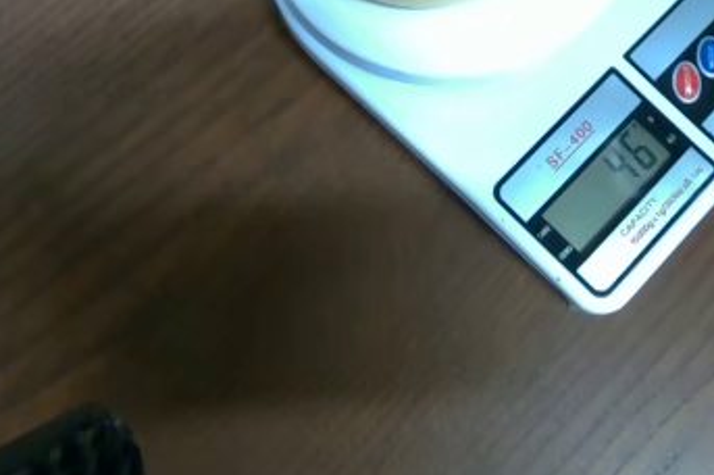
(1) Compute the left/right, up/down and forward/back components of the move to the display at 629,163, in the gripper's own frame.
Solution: 0.063 m to the right; 0.022 m down; 0.158 m forward
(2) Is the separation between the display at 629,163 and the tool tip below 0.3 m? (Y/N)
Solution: Y
